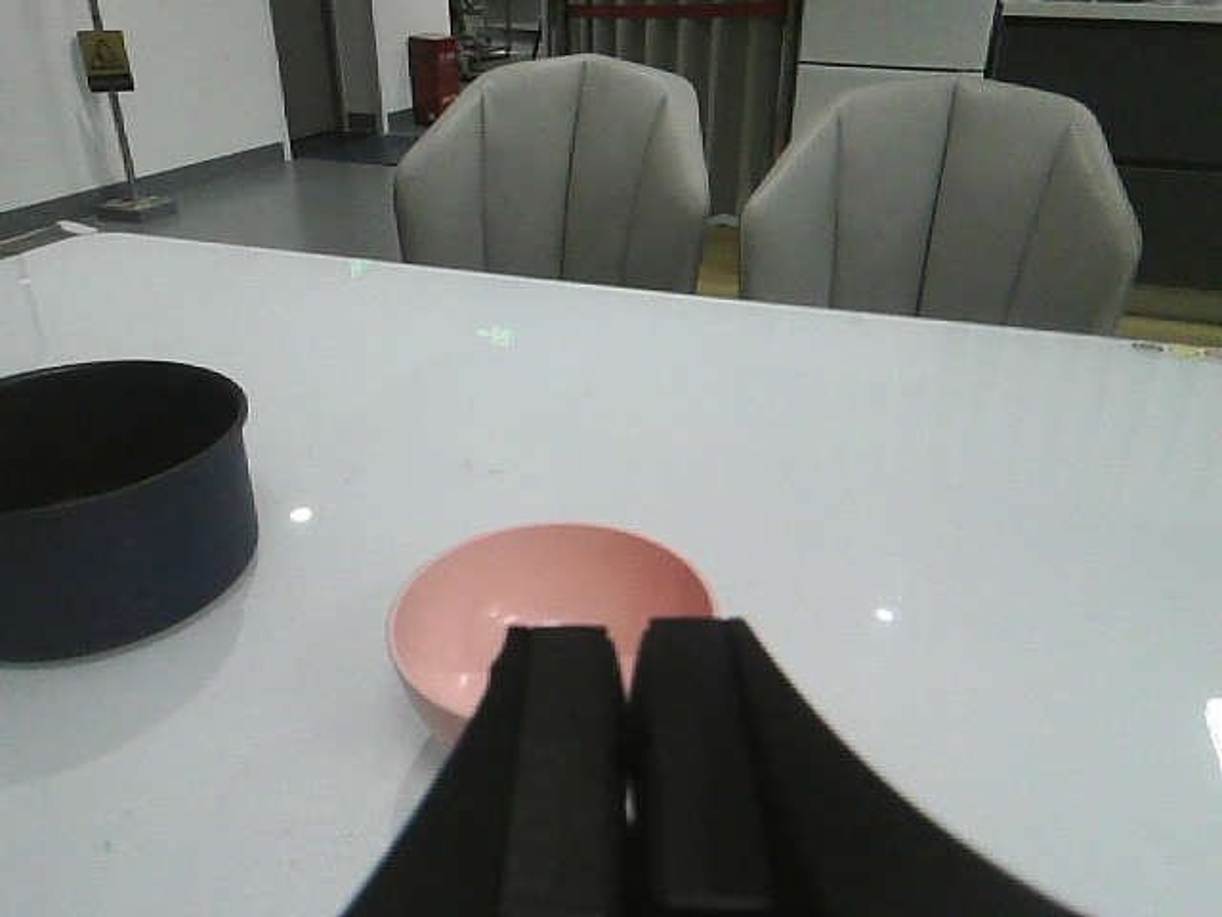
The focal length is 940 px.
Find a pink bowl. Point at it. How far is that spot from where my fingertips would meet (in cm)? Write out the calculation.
Where the fingertips would meet: at (629, 695), depth: about 11.7 cm
Pink bowl: at (545, 574), depth: about 43.8 cm
Forward = object depth - fingertip depth = 43.8 - 11.7 = 32.1 cm
Right of the fingertips: about -3.1 cm
Down from the fingertips: about 3.2 cm
Straight-line distance = sqrt(forward^2 + right^2 + down^2) = sqrt(32.1^2 + (-3.1)^2 + 3.2^2) = 32.4 cm
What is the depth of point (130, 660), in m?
0.442
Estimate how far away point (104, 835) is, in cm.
35.4
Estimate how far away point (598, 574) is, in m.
0.438
